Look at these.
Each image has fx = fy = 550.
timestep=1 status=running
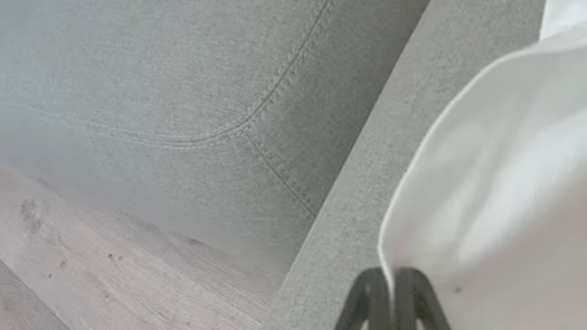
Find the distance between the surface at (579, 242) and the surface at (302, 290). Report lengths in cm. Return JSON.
{"estimate_cm": 15.0}

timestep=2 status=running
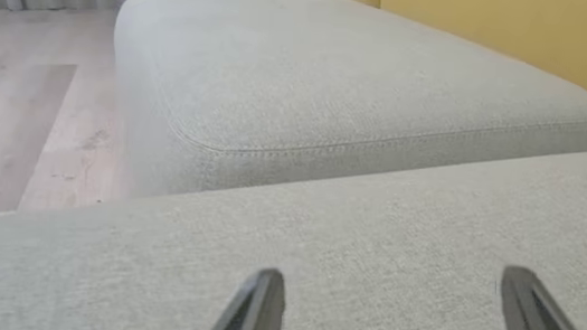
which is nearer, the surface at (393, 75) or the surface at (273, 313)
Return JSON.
{"estimate": "surface at (273, 313)"}

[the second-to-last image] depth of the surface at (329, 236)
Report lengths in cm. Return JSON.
{"estimate_cm": 24.9}

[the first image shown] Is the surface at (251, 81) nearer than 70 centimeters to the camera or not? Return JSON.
{"estimate": true}

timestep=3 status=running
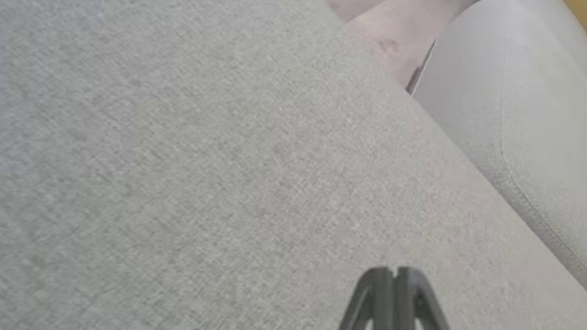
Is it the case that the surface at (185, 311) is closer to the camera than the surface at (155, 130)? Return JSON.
{"estimate": true}

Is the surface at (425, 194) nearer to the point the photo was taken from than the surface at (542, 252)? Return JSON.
{"estimate": true}

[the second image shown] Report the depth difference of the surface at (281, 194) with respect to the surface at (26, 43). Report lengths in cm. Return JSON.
{"estimate_cm": -213.9}

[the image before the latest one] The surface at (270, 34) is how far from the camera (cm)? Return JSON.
{"estimate_cm": 78.7}

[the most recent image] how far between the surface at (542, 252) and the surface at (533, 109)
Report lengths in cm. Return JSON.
{"estimate_cm": 43.8}

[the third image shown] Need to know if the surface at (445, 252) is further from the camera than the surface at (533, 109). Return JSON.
{"estimate": false}

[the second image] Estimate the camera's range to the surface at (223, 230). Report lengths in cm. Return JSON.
{"estimate_cm": 26.2}

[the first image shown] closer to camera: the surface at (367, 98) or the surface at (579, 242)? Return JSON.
{"estimate": "surface at (579, 242)"}

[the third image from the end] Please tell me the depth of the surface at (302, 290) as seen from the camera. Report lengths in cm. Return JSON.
{"estimate_cm": 24.4}

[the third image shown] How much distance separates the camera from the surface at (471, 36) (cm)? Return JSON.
{"estimate_cm": 114.7}

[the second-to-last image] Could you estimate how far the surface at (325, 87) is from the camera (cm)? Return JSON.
{"estimate_cm": 57.3}

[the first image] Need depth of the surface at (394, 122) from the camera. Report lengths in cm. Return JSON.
{"estimate_cm": 25.2}

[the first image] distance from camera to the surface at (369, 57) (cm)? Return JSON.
{"estimate_cm": 38.9}

